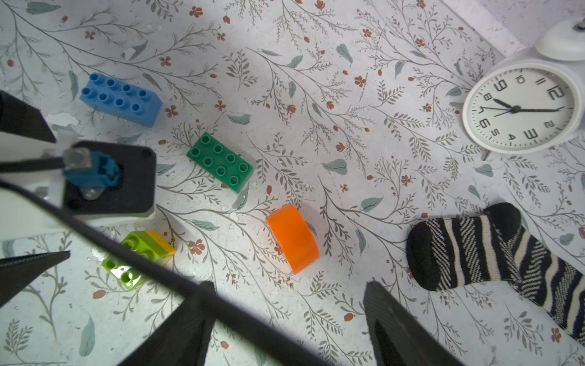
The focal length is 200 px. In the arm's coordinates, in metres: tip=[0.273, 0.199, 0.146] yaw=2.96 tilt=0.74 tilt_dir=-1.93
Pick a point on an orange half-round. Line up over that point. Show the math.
Orange half-round: at (292, 242)
Going straight down, the gripper lands at: (272, 263)
Gap right in the picture ≈ 0.016 m
Gap up in the picture ≈ 0.021 m
Picture right, in the arm's axes = (cos(yaw), sin(yaw)) = (cos(2.96), sin(2.96)) = (-0.984, 0.181)
Picture up, in the arm's axes = (-sin(yaw), cos(yaw)) = (-0.181, -0.984)
Move = gap right * picture right + gap up * picture up = 0.016 * (-0.984, 0.181) + 0.021 * (-0.181, -0.984) = (-0.020, -0.018) m
Goal = tip + move = (0.273, 0.199) + (-0.020, -0.018) = (0.253, 0.181) m
Length of the move = sqrt((-0.020)^2 + (-0.018)^2) = 0.027 m
Lined up already (within 0.02 m)? 0.027 >= 0.02, so no
